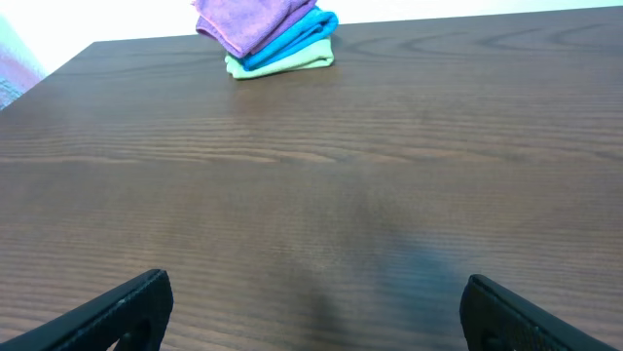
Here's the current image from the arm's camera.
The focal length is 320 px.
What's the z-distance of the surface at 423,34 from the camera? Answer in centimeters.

about 49.3 centimeters

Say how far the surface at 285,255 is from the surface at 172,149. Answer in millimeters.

about 201 millimeters

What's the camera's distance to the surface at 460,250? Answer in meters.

about 0.240 meters

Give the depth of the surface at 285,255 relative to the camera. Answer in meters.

about 0.253 meters

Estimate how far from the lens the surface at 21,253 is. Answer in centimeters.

about 28.3 centimeters

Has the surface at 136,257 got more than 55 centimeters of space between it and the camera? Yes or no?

no

